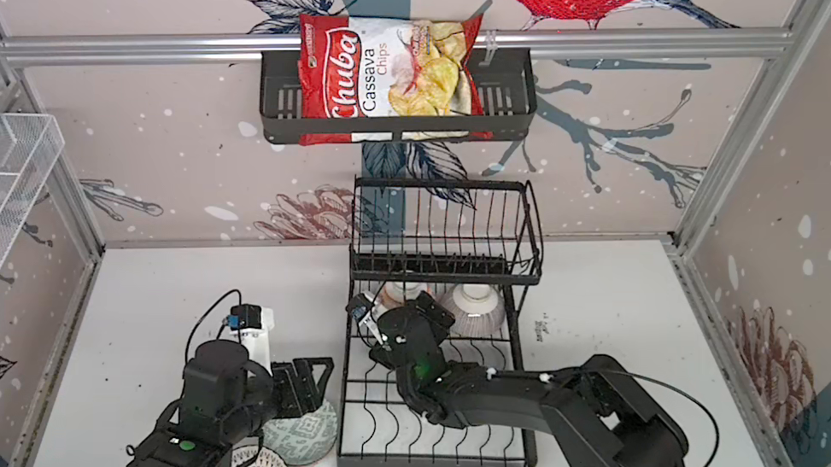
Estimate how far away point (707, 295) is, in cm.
120.0
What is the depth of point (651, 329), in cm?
109.8
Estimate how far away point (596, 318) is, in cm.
111.2
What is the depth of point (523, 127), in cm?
92.0
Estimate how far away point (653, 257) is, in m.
1.22
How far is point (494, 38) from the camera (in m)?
0.91
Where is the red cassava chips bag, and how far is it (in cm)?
(348, 65), 88.2 cm
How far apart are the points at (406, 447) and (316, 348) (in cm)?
24.2
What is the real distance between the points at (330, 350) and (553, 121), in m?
0.56
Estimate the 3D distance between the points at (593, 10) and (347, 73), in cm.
39.0
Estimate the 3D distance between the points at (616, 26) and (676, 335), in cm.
53.1
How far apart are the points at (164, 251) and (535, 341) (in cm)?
73.2
